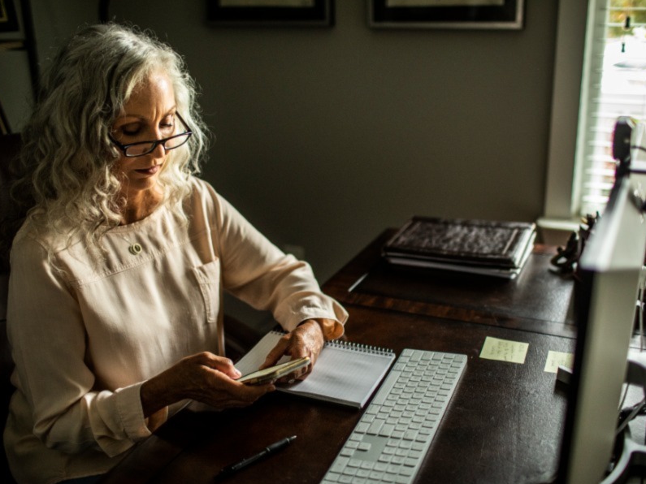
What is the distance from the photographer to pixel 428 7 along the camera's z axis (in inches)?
85.2

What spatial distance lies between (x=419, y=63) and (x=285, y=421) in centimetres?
145

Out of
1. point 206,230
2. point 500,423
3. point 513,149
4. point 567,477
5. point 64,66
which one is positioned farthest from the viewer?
point 513,149

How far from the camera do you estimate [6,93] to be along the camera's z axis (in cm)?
246

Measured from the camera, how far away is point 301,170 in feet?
8.48

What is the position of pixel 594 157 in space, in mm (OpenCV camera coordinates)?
(840, -260, 2156)

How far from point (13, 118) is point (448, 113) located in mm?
1523

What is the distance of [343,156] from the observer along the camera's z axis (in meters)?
2.50

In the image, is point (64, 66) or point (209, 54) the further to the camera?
point (209, 54)

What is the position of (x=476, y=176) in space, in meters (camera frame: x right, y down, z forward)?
(0.51, -0.22, 2.31)

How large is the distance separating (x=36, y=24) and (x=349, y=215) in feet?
4.37

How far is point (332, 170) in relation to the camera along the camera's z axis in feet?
8.30

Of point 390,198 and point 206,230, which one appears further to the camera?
point 390,198

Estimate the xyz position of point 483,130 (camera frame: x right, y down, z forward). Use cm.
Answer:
(52, -36, 225)

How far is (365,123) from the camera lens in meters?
2.42

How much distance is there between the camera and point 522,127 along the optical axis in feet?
7.20

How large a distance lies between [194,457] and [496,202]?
150 centimetres

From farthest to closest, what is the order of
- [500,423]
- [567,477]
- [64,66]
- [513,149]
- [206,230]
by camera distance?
[513,149]
[206,230]
[64,66]
[500,423]
[567,477]

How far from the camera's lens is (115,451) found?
4.19 ft

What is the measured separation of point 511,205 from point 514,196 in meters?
0.03

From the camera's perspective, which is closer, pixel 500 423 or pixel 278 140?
pixel 500 423

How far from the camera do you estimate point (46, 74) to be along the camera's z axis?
139cm

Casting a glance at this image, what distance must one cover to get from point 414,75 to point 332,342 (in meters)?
1.16
